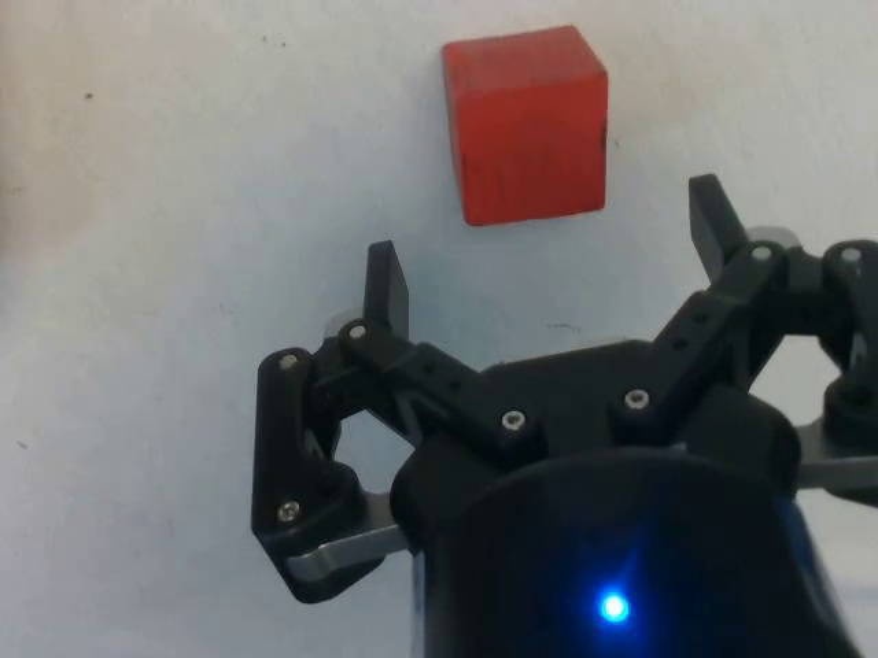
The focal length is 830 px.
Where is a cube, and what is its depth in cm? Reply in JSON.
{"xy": [528, 95], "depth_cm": 26.0}
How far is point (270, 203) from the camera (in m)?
0.33
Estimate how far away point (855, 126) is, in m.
0.34
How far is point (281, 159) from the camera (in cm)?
32.1
